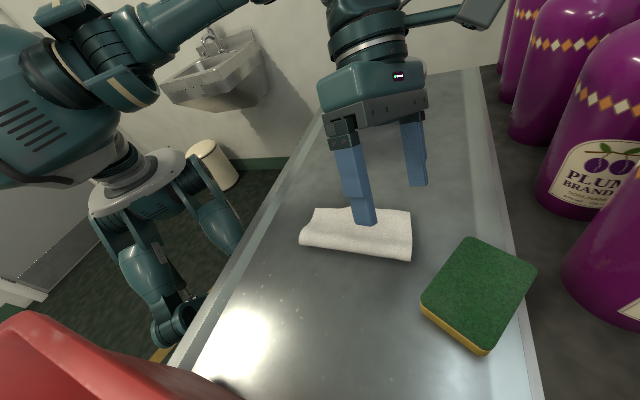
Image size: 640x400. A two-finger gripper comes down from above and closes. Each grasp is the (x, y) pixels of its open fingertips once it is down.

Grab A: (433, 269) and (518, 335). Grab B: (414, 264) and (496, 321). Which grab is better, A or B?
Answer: A

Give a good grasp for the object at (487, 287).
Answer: [[432, 268], [525, 325]]

